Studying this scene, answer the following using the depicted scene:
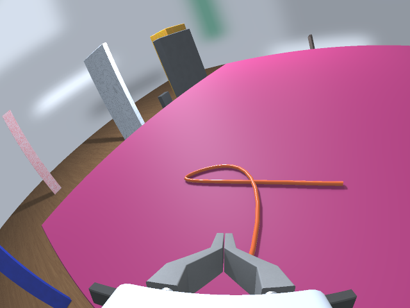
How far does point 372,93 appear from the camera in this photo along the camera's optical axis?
0.830 feet

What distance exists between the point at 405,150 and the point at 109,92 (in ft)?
8.879

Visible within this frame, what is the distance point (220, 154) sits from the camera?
0.906 ft

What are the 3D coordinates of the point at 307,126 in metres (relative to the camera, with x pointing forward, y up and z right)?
(0.250, 0.036, 0.133)

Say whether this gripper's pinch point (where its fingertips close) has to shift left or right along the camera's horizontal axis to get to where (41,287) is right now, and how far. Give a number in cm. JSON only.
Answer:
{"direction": "left", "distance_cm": 99.0}

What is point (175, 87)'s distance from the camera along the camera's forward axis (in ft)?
5.953

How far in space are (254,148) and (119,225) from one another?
0.194 metres

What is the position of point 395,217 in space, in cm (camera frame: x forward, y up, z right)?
(10.7, -5.0, 14.4)

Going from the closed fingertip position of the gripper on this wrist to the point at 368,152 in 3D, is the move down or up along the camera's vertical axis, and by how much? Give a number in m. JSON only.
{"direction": "up", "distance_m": 0.055}

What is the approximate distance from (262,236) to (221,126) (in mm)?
220

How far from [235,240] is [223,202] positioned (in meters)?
0.049

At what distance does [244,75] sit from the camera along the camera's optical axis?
0.568 metres

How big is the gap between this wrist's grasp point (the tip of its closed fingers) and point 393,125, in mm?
246

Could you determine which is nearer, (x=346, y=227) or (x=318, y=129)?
(x=346, y=227)

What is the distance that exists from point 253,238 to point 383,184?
0.126 metres

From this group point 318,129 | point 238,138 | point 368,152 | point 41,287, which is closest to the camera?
point 368,152

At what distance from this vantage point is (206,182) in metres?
0.235

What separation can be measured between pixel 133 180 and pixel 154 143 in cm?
10.5

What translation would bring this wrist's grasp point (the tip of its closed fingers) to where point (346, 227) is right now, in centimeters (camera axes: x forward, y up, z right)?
(0.8, -0.2, 9.4)

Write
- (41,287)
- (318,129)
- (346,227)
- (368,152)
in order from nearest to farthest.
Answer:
(346,227) < (368,152) < (318,129) < (41,287)

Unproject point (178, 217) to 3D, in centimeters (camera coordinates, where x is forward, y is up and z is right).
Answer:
(20.9, -6.5, -2.8)

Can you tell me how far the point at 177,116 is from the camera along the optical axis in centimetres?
47.3

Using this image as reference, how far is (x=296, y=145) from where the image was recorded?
0.229 m

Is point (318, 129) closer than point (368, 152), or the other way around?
point (368, 152)

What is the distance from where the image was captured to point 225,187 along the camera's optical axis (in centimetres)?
21.9

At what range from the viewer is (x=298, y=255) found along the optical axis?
128 mm
